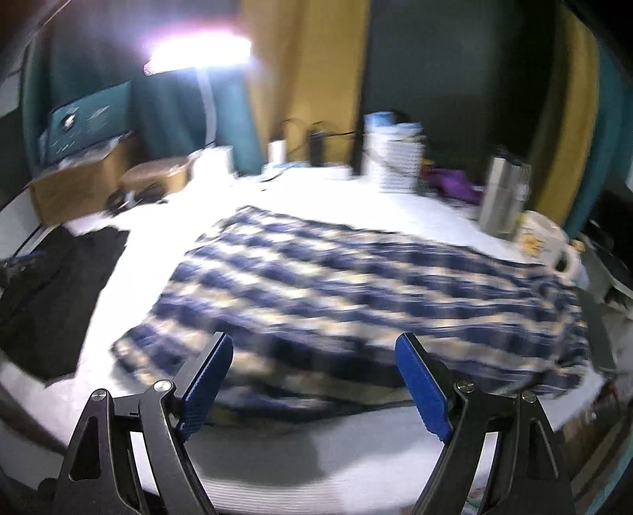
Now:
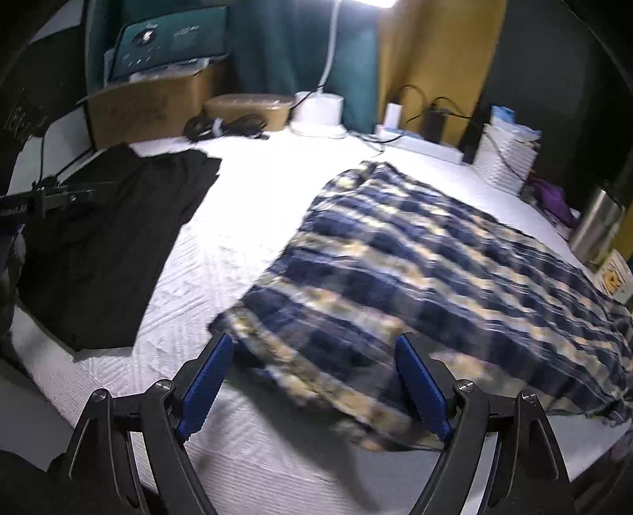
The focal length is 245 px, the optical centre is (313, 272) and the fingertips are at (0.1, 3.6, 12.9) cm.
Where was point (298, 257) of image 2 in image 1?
[160, 301]
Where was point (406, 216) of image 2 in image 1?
[249, 251]
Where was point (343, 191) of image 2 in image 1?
[208, 240]
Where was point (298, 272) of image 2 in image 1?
[160, 311]
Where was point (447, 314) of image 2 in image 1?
[232, 326]
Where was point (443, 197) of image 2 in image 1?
[298, 222]
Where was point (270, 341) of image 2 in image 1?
[138, 354]
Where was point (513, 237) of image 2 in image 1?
[370, 238]
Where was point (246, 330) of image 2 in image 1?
[127, 350]
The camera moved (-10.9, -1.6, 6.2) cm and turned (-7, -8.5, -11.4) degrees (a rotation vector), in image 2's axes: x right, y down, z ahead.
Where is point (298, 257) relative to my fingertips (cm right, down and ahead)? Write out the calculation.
In image 1: (160, 301)
Lens distortion: too large to triangulate
Depth by eye ≈ 17.4 cm
Right of the camera = (x - centre x) · depth / focal length = (298 - 313) · 17.4 / 245 = -1.1 cm
Down from the camera = (y - centre y) · depth / focal length = (257 - 272) · 17.4 / 245 = -1.1 cm
From the fingertips = (right, down, depth) - fingertips = (-1.1, -1.1, 17.4) - (0.1, 3.6, 12.9) = (-1.2, -4.7, 4.5) cm
Between the fingers? no
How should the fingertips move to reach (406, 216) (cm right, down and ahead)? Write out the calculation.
In image 1: (249, 251)
Lens distortion: too large to triangulate
Depth by eye ≈ 20.8 cm
Right of the camera ≈ 8.5 cm
Down from the camera ≈ -5.1 cm
From the fingertips = (right, down, depth) - fingertips = (8.5, -5.1, 20.8) - (0.1, 3.6, 12.9) = (8.4, -8.7, 7.9) cm
Between the fingers? no
